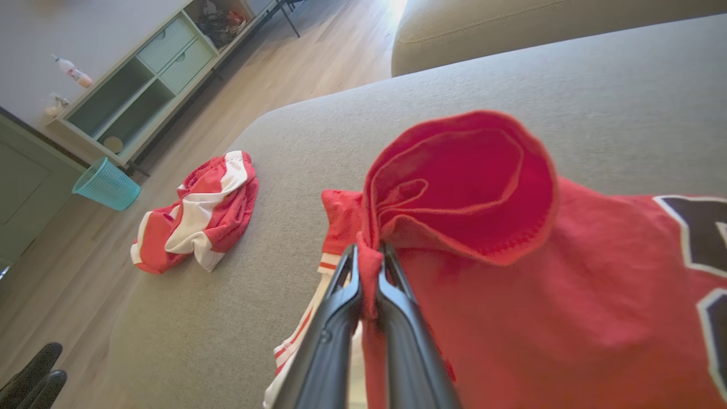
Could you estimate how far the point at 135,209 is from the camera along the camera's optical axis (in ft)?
5.236

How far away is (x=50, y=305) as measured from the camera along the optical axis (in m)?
1.493

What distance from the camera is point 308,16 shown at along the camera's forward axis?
210.0cm

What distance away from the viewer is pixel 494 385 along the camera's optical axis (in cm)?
13.3

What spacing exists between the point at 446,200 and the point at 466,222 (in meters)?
0.014

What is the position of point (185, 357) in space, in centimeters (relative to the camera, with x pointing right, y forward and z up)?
(-18.4, 28.5, -13.4)

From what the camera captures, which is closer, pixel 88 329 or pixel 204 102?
pixel 88 329

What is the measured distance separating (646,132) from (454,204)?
6.25 inches

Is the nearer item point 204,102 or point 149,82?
point 149,82

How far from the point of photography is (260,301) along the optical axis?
0.263 meters

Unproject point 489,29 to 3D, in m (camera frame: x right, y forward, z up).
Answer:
(0.204, 0.448, 0.322)

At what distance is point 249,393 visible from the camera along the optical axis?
0.748 feet

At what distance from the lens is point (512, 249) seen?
0.380ft

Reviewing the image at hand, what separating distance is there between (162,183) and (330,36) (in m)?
1.329

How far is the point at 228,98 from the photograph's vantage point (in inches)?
74.62

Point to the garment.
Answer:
[512,317]

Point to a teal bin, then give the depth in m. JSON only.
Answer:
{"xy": [105, 183], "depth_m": 1.481}

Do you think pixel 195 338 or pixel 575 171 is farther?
pixel 195 338

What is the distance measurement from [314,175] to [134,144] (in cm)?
194.4
